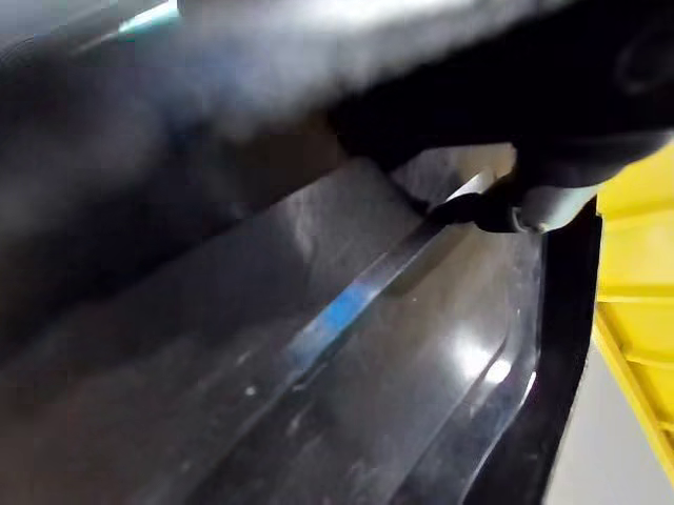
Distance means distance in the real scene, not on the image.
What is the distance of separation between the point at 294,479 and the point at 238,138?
0.071m

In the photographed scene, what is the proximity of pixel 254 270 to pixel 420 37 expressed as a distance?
4.8 cm

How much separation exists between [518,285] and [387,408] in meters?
0.068

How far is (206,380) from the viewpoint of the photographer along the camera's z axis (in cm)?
6.1

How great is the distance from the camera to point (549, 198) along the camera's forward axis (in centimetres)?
6.0

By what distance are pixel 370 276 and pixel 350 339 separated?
0.016 metres

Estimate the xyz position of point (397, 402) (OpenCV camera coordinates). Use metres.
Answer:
(0.014, 0.035, 0.088)

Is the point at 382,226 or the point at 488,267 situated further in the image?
the point at 488,267

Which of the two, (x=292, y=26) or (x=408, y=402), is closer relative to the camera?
(x=292, y=26)

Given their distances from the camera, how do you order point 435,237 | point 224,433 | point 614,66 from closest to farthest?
1. point 614,66
2. point 224,433
3. point 435,237

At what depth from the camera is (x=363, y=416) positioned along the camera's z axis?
8.3 centimetres

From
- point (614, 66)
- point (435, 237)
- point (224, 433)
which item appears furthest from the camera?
point (435, 237)

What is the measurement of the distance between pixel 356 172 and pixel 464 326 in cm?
6.0

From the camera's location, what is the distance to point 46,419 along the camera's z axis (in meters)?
0.049

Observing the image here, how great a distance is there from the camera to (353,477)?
0.084 meters

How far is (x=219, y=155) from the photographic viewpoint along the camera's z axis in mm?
56

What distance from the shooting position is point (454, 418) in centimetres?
10.2

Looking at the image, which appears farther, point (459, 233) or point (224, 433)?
point (459, 233)

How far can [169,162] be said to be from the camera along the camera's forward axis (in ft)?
0.171

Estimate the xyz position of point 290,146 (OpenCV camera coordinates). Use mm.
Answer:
(-10, -24, 62)

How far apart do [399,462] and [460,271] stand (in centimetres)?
5.7

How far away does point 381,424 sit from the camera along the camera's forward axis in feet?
0.284

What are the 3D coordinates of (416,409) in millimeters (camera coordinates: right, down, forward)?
(20, 39, 92)
